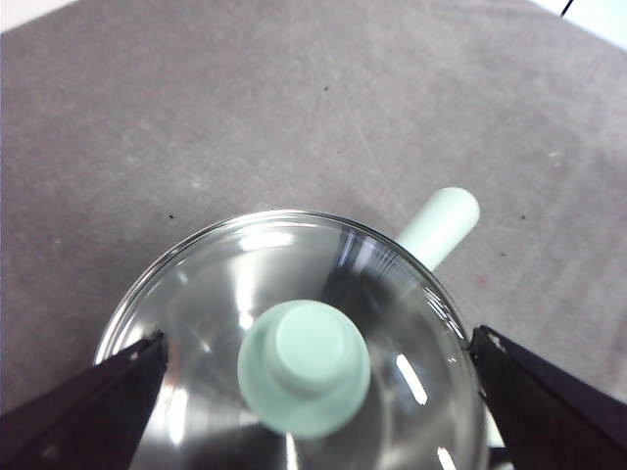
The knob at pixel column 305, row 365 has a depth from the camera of 15cm.
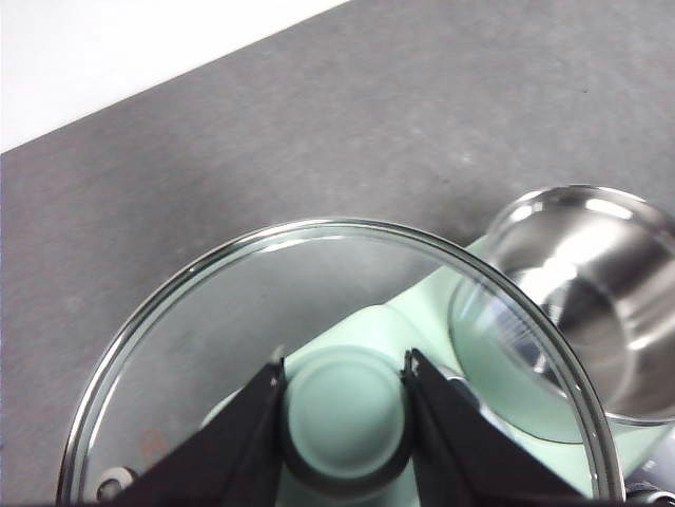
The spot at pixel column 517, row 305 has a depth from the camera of 16cm.
